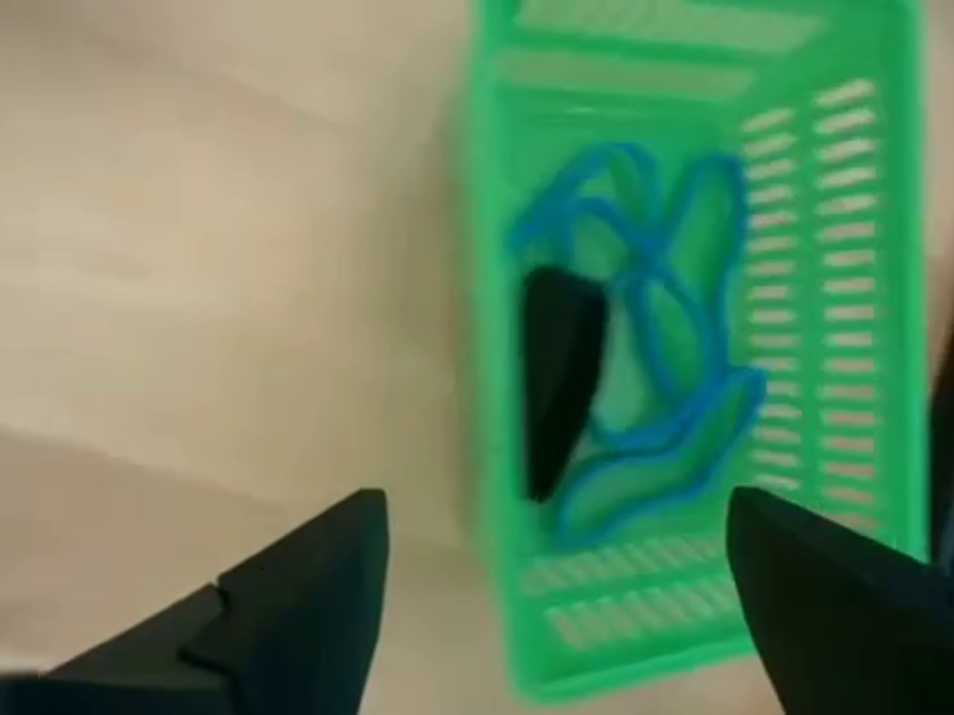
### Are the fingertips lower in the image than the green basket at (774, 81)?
yes

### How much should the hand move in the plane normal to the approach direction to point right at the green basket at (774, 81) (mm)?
right: 64, up: 67

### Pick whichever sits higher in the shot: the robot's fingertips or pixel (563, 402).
pixel (563, 402)

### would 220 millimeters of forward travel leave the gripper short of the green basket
no

